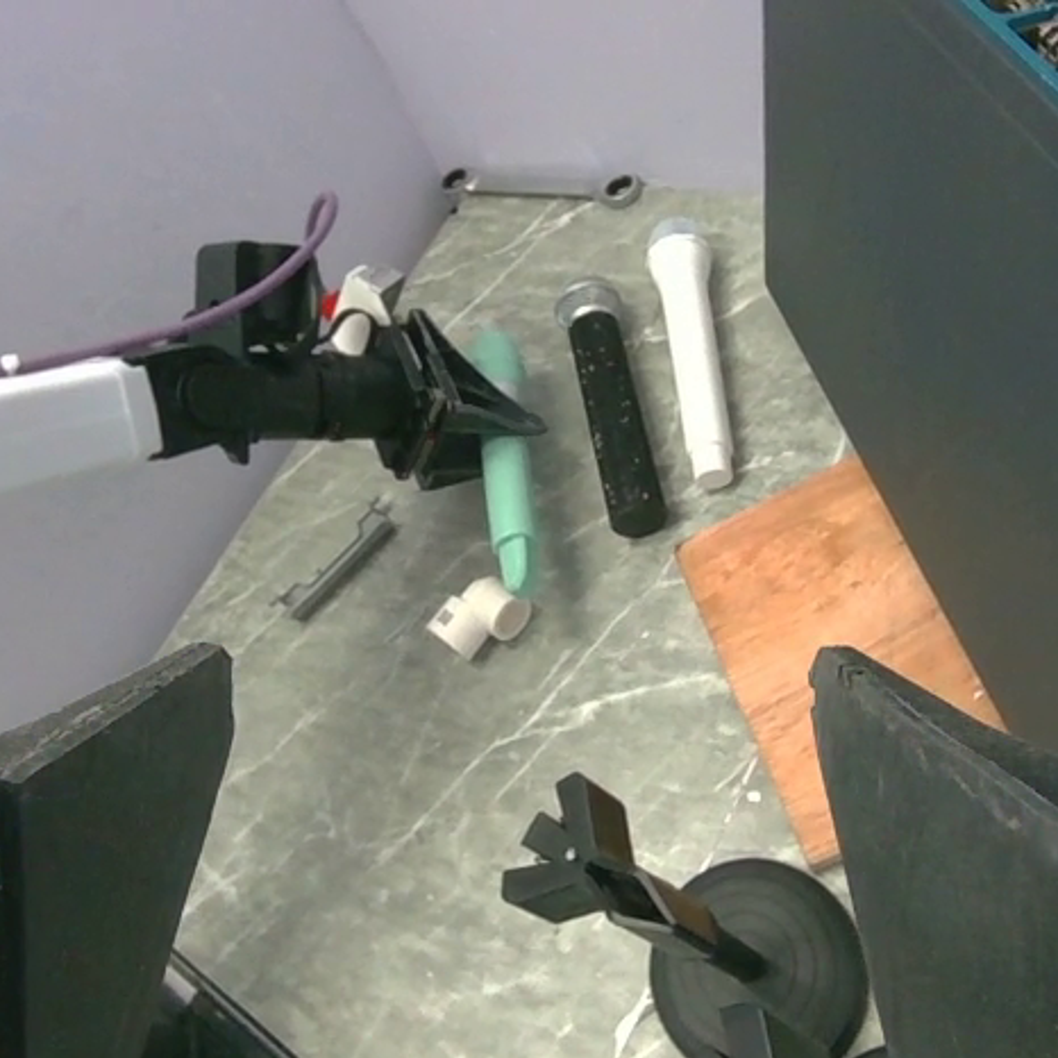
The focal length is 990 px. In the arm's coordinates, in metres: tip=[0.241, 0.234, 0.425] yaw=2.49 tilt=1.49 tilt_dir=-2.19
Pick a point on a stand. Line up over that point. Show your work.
Stand: at (752, 931)
Spot straight below the gripper: (929, 1040)
Offset right in the picture ~ -0.073 m
Offset up in the picture ~ 0.053 m
Picture right, in the arm's axes = (cos(yaw), sin(yaw)) = (cos(2.49), sin(2.49)) = (-0.795, 0.606)
Picture up, in the arm's axes = (-sin(yaw), cos(yaw)) = (-0.606, -0.795)
Move = offset right * picture right + offset up * picture up = -0.073 * (-0.795, 0.606) + 0.053 * (-0.606, -0.795) = (0.026, -0.086) m
Goal = tip + move = (0.241, 0.234) + (0.026, -0.086) = (0.267, 0.148) m
Length of the move = sqrt(0.026**2 + (-0.086)**2) = 0.090 m
Lined up to begin with (within 0.02 m)? 0.090 >= 0.02, so no
